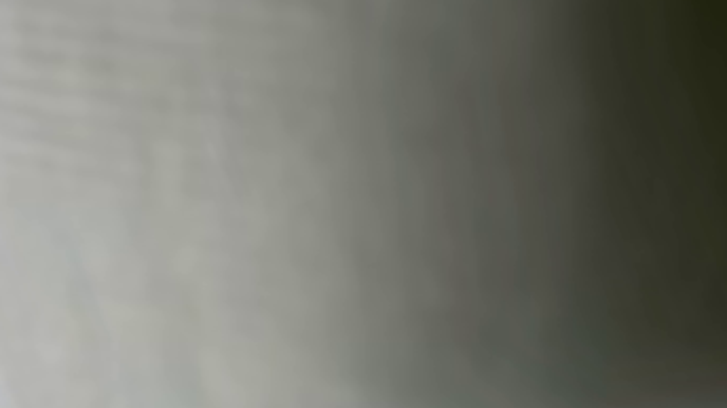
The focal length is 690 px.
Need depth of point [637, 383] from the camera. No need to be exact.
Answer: About 0.09 m from the camera.
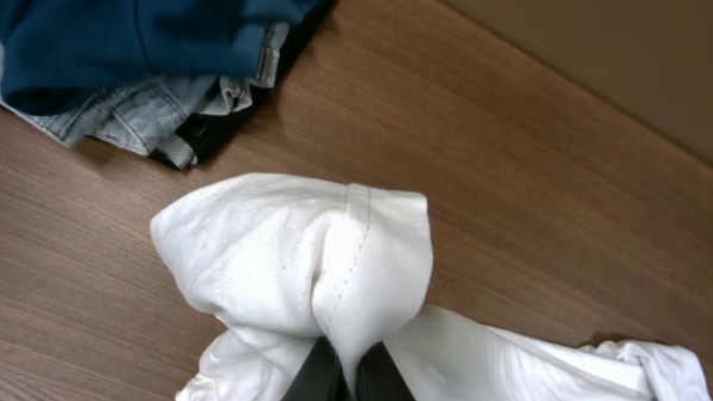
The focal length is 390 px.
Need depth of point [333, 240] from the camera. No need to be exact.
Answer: About 0.10 m from the camera.
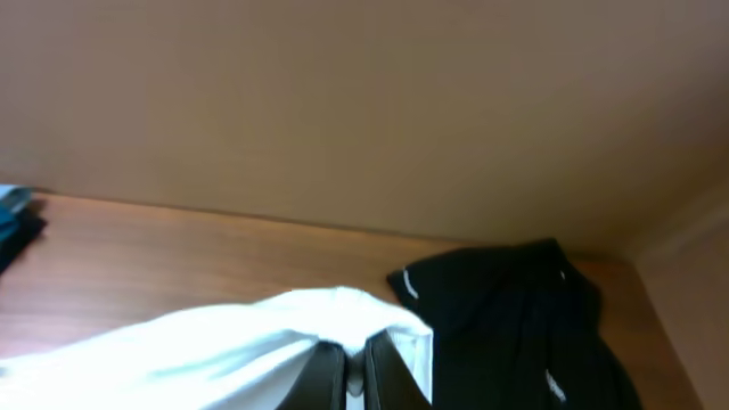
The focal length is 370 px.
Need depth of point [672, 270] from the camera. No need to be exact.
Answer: About 0.66 m from the camera.
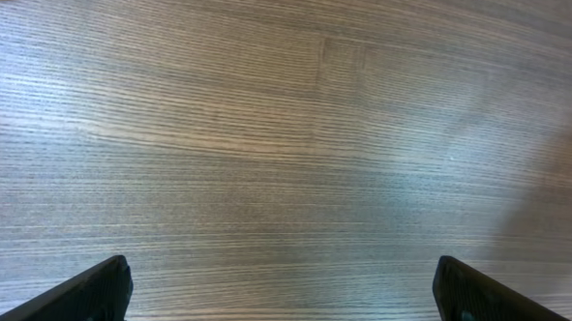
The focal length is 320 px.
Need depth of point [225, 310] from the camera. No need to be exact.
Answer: About 0.24 m from the camera.
